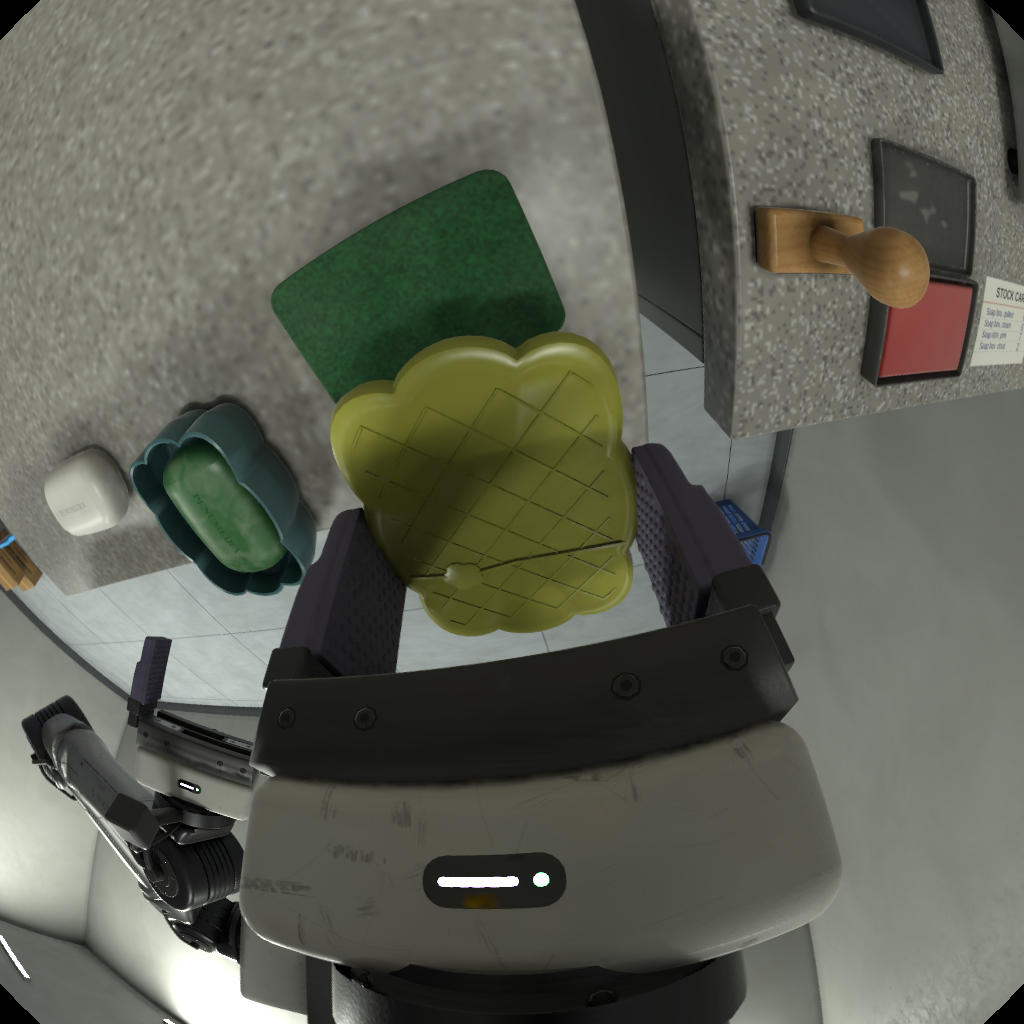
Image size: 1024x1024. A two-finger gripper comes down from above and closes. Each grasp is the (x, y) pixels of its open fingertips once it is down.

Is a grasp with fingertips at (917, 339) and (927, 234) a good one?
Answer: No

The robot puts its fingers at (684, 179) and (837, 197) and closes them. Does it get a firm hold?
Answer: No

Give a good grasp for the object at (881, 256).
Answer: [[861, 315], [867, 193]]

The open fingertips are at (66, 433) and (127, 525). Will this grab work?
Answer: Yes

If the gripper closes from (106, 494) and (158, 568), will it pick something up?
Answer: No

